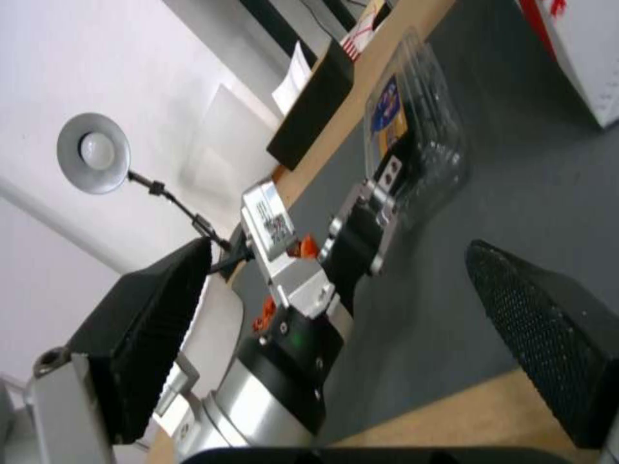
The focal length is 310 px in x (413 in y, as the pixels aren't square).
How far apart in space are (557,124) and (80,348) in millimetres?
276

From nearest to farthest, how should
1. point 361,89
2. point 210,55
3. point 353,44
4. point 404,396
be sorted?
point 404,396
point 361,89
point 210,55
point 353,44

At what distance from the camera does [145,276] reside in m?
0.091

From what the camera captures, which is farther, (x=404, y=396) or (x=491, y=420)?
(x=404, y=396)

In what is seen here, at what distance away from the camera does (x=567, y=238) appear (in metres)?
0.177

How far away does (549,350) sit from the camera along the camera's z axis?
0.081m

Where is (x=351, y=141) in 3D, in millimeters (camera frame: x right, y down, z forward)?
(73, -119, 535)

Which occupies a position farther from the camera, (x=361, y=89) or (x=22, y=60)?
(x=22, y=60)

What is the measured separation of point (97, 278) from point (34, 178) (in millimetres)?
331

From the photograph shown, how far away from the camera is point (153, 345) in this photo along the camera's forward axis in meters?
0.081

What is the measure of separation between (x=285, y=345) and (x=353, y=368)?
0.400 ft

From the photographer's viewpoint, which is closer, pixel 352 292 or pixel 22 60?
pixel 352 292

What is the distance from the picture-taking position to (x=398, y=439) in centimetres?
21.6

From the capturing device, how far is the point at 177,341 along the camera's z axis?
9.5cm

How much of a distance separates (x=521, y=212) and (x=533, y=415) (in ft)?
0.328

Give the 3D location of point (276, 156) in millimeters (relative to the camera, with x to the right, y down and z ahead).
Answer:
(-78, -141, 764)

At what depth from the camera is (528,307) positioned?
0.289 ft

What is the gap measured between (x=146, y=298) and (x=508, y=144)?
10.39 inches

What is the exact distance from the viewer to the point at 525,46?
27.4cm

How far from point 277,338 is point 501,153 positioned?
20.3cm

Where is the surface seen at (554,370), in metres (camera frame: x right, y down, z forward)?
(0.063, 0.026, 0.079)

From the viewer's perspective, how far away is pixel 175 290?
93mm

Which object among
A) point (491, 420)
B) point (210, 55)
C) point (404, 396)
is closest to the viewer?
point (491, 420)
